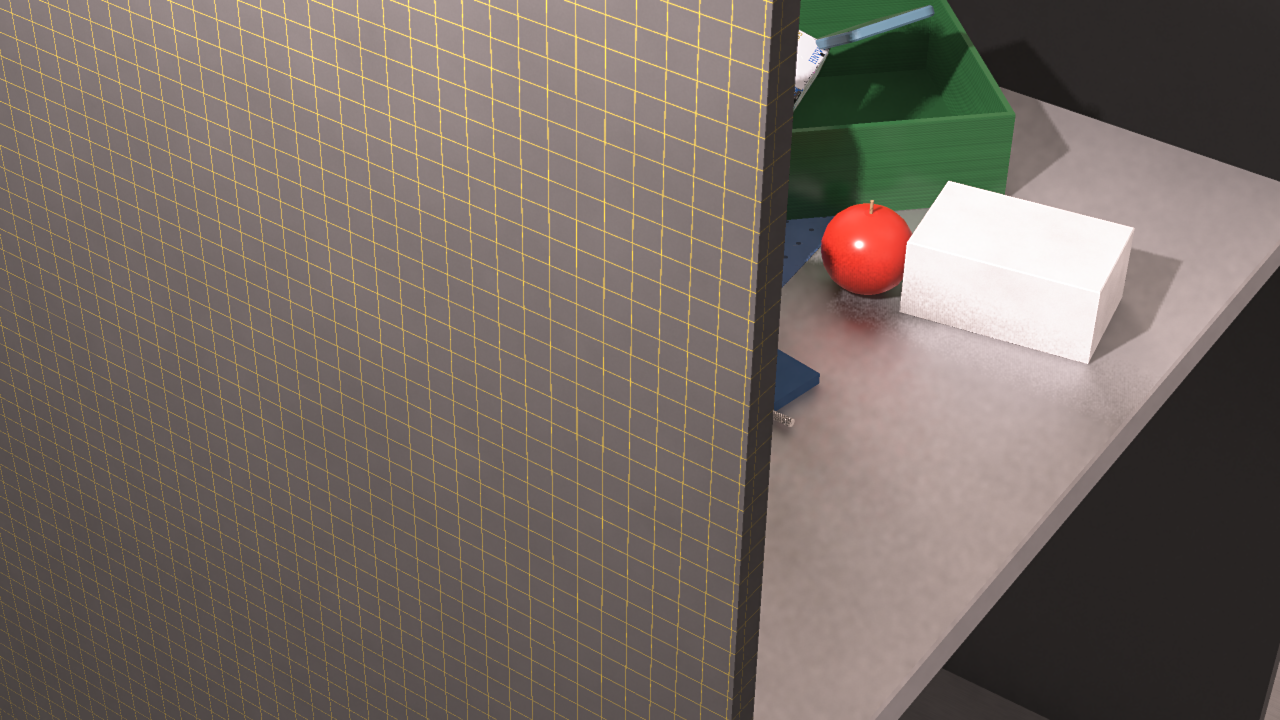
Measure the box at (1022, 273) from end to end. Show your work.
True size ~ 15.4 cm
Opposite edges: (907, 244), (1121, 298)
Apparent size = sqrt((1121 - 907)**2 + (298 - 244)**2) = 221 px
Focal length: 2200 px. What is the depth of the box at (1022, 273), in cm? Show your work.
Distance = focal length * true size / apparent size = 2200 * 15.4 / 221 = 153.3 cm
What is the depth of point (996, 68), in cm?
202.7
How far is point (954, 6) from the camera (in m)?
2.020
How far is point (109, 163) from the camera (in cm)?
108.8
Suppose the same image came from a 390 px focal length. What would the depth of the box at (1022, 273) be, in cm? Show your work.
Distance = focal length * true size / apparent size = 390 * 15.4 / 221 = 27.2 cm
